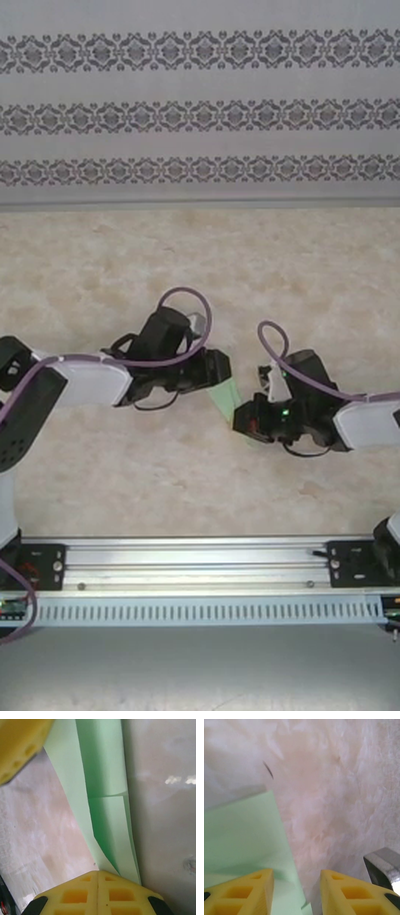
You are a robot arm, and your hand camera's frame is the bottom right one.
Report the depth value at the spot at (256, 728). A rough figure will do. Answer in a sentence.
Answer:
I'd say 105 mm.
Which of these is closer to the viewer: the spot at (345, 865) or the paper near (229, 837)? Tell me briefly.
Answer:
The paper near (229, 837).
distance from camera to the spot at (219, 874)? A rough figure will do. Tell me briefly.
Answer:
Roughly 72 mm from the viewpoint.
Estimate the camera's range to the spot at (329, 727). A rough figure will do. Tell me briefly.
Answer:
Estimated at 166 mm.
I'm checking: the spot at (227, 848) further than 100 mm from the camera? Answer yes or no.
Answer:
no
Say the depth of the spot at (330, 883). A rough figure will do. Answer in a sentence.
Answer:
Its depth is about 73 mm.
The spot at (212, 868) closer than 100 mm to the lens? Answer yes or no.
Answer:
yes
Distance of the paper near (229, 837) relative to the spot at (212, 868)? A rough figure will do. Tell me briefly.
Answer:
Roughly 15 mm in a straight line.
